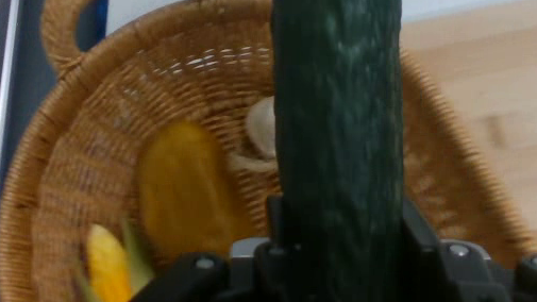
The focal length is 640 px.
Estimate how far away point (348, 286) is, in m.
0.146
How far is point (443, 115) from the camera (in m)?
0.327
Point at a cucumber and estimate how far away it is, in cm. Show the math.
Pixel: (339, 96)
Edges: (276, 96), (401, 95)
Span in the image = √((401 − 276)² + (96 − 95)²) = 125 px
Actual span ≈ 3.0 cm
Depth = focal length × actual span / span in the image = 640 × 3.0 / 125 = 15.4 cm
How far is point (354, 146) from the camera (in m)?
0.145
